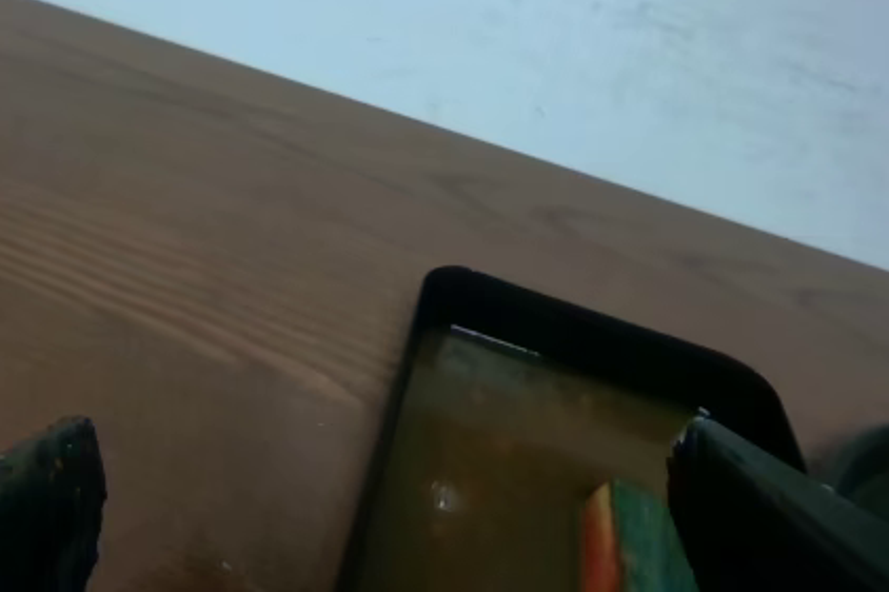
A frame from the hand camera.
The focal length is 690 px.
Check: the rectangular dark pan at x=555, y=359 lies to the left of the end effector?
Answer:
nope
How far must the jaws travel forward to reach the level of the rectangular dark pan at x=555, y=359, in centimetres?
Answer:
~22.7 cm
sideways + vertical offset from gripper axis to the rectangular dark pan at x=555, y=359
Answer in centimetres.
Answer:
8.9 cm to the right, then 16.1 cm down
